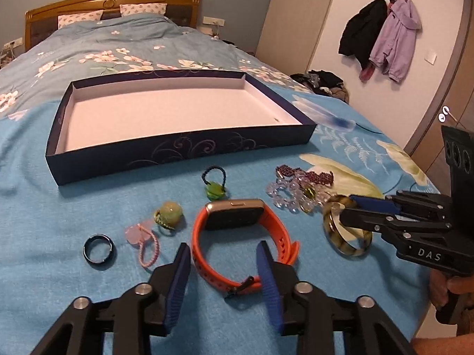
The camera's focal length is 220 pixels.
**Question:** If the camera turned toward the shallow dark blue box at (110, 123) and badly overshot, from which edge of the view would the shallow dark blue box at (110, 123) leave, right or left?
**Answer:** right

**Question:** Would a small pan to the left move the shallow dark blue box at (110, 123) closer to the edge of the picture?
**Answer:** no

